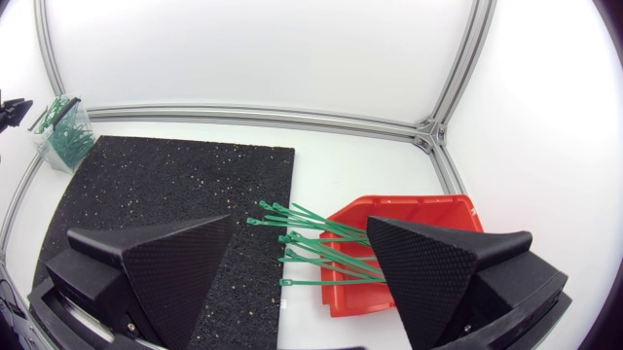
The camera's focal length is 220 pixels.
Prompt: I'd like the distance from the camera to the spot at pixel [346, 57]. In mm, please.
Response: 442

Prompt: depth from camera for the box located at [427, 202]
In mm, please.
Response: 276

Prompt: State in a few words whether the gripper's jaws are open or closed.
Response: Open, spread apart

Prompt: Determine whether the spot at pixel [312, 17] is located at a distance greater than 500 millimeters from the camera. Return a boolean.
Response: false

Prompt: How far does the spot at pixel [172, 220] lie from the point of view of this shot? In mm, please.
Response: 336

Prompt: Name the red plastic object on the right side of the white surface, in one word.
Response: Bin

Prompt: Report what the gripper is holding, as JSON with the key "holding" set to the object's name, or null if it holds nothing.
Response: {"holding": null}

